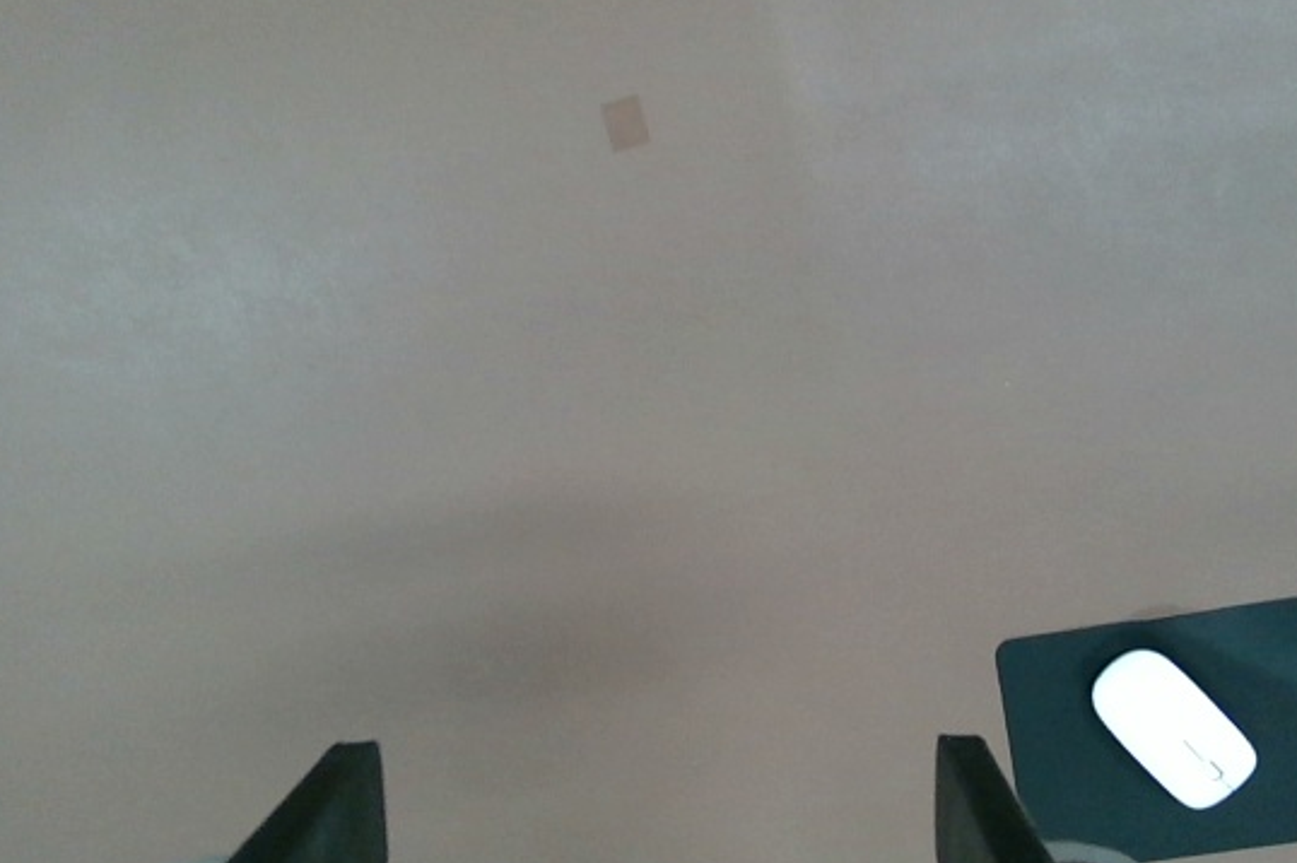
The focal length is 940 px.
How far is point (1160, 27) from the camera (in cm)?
54.0
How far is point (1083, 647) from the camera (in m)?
0.585
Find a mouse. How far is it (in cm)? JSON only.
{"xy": [1172, 726], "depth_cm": 56.7}
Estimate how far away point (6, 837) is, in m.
0.646
